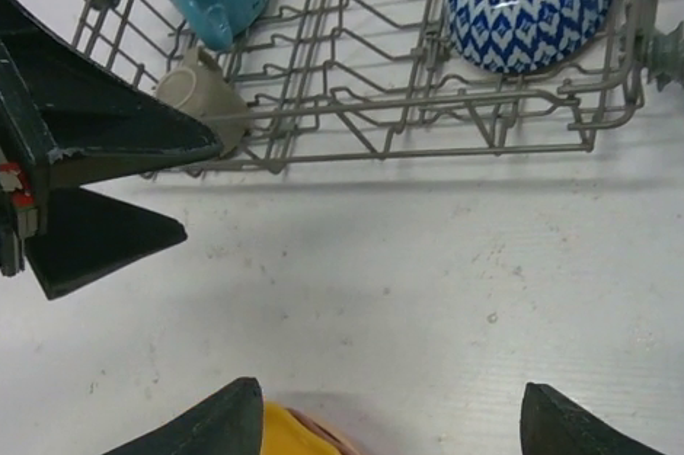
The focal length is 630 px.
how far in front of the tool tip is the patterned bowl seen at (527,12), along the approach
Only counting the approach direction, the patterned bowl seen at (527,12) is forward of the fingertip plane by 31.9 centimetres.

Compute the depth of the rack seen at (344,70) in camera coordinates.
The distance between the lens and the rack seen at (344,70) is 50.6 centimetres.

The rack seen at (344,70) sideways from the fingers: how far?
Lining my fingers up with the rack seen at (344,70) takes a sideways move of 4.2 centimetres left.

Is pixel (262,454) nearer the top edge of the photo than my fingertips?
No.

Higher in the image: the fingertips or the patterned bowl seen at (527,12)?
The patterned bowl seen at (527,12) is higher in the image.

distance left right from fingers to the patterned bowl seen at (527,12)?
The horizontal offset in the image from the tool tip to the patterned bowl seen at (527,12) is 8.3 centimetres right.

